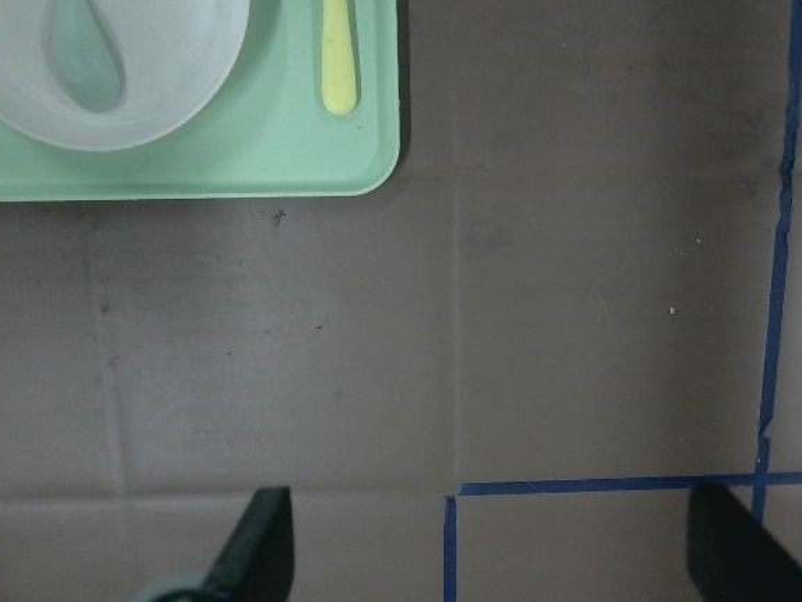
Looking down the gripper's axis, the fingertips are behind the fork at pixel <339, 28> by 11.0 inches.
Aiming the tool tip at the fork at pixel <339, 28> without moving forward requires 3.1 inches to the left and 7.3 inches up.
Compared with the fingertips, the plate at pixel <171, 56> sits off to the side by 7.4 inches to the left.
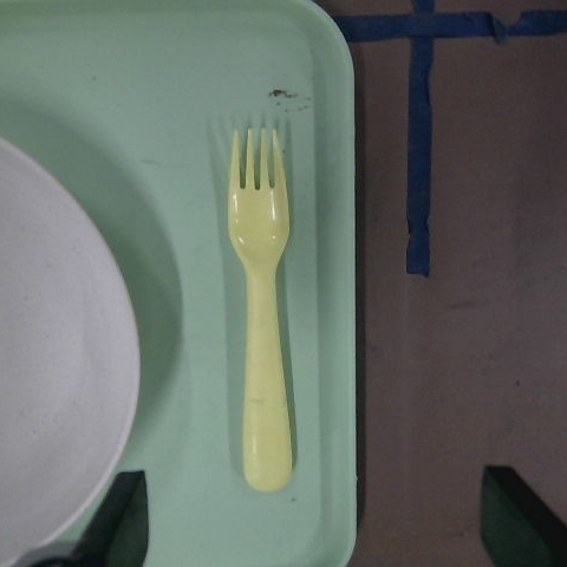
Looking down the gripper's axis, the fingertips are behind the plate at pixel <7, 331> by 2.9 inches.
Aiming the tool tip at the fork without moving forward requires 0.6 inches to the left and 1.0 inches up.
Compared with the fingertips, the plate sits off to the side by 4.9 inches to the left.
